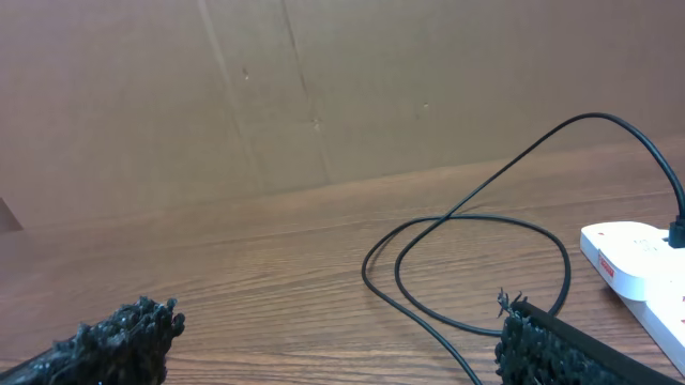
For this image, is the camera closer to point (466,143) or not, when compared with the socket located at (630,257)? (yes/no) No
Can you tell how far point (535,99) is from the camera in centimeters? 53.8 centimetres
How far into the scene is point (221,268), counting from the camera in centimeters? 48.5 centimetres
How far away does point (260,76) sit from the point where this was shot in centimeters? 59.3 centimetres
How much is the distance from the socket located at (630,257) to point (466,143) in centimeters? 34.9 centimetres
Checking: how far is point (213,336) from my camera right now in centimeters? 37.2 centimetres
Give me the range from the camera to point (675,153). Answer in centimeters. 47.2 centimetres
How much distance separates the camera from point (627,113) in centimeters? 52.4 centimetres
